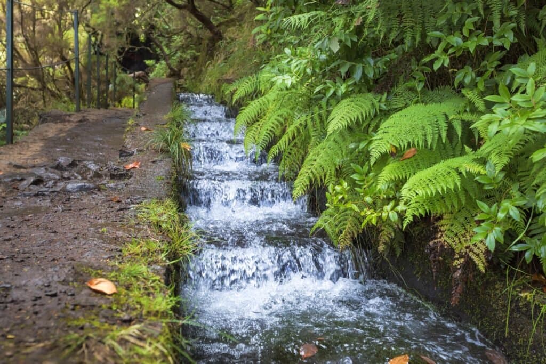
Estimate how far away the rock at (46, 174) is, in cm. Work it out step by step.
Opposite edges: (32, 171), (58, 171)
Actual size ≈ 25.6 cm
Apparent size = 58 - 32 = 26 px
Focal length ≈ 450 px
Distance from the camera = focal length · actual size / apparent size = 450 · 25.6 / 26 = 443.1 cm
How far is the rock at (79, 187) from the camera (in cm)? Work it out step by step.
Opposite edges: (63, 188), (96, 188)
Actual size ≈ 29.3 cm
Apparent size = 96 - 63 = 33 px
Distance from the camera = focal length · actual size / apparent size = 450 · 29.3 / 33 = 399.5 cm
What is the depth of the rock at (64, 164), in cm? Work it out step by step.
Opposite edges: (55, 163), (77, 164)
Actual size ≈ 23.8 cm
Apparent size = √((77 - 55)² + (164 - 163)²) = 22 px
Distance from the camera = focal length · actual size / apparent size = 450 · 23.8 / 22 = 486.8 cm
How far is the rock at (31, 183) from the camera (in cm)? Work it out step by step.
Opposite edges: (18, 187), (43, 179)
Actual size ≈ 24.2 cm
Apparent size = √((43 - 18)² + (187 - 179)²) = 26 px
Distance from the camera = focal length · actual size / apparent size = 450 · 24.2 / 26 = 418.8 cm
